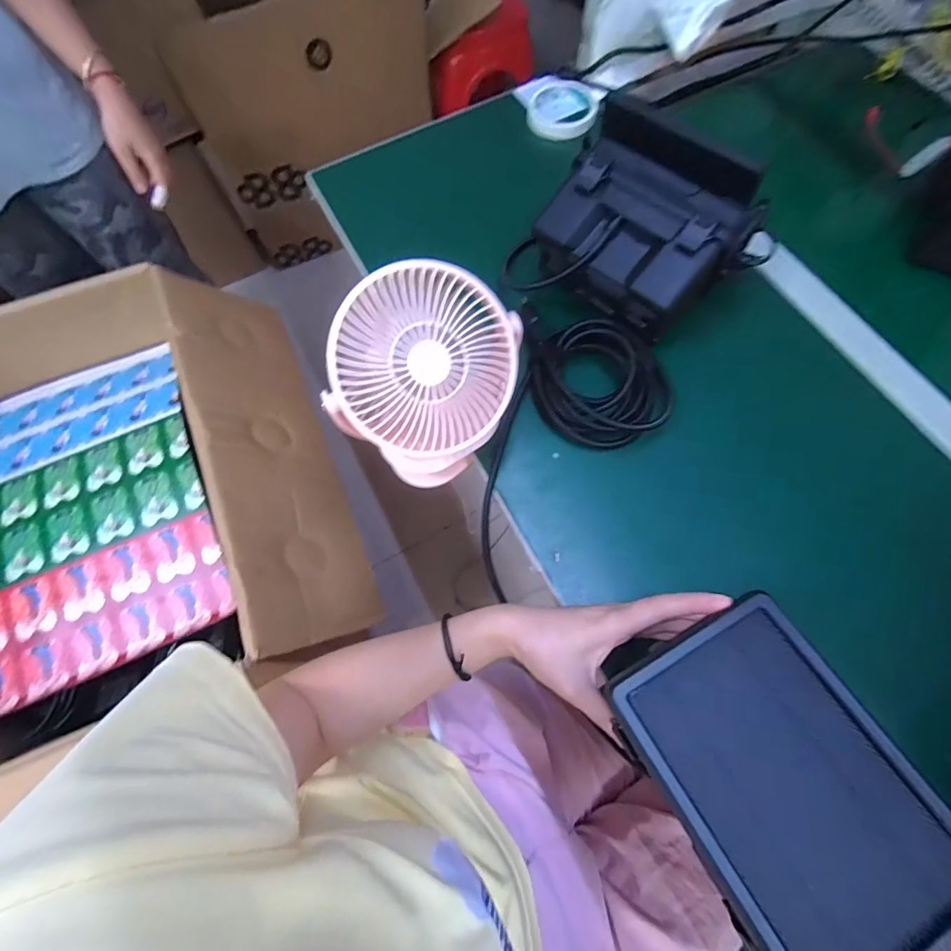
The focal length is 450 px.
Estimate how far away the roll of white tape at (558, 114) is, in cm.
63.3
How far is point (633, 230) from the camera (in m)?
0.398
